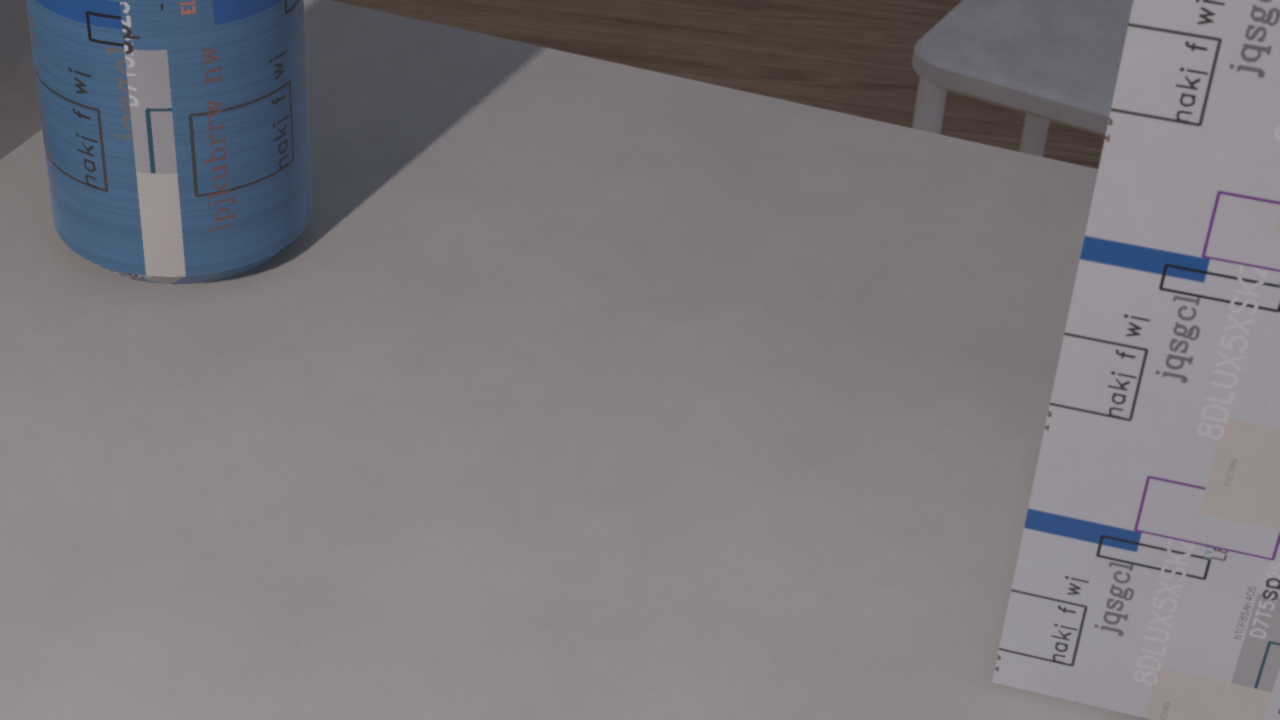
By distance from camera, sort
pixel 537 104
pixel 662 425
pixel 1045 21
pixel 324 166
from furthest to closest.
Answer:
pixel 1045 21
pixel 537 104
pixel 324 166
pixel 662 425

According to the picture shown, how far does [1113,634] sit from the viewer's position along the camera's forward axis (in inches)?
15.61

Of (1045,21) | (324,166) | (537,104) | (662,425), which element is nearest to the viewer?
(662,425)

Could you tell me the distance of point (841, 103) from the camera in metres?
2.89

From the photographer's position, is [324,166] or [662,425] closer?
[662,425]

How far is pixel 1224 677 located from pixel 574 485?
0.14 m

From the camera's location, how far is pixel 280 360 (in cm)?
49.0

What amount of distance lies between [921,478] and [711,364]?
6.2 centimetres

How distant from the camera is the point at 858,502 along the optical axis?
458 mm

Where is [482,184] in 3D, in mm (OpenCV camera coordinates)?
(-43, -48, 564)

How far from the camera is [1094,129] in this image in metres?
1.93

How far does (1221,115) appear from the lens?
1.094 feet

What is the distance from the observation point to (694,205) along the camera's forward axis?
561 millimetres

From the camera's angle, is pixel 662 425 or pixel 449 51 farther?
pixel 449 51

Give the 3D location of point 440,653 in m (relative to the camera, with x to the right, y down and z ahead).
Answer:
(-0.040, 0.058, 0.411)

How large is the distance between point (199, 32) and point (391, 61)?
15.2cm

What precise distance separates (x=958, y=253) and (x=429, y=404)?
0.15m

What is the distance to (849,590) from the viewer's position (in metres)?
0.43

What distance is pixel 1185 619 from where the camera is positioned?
0.39 metres

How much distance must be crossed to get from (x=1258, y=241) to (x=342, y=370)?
227 millimetres

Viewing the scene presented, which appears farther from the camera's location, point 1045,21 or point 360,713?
point 1045,21

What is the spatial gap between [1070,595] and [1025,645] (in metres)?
0.02

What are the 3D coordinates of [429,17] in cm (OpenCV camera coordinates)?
(-31.0, -50.5, 304.3)
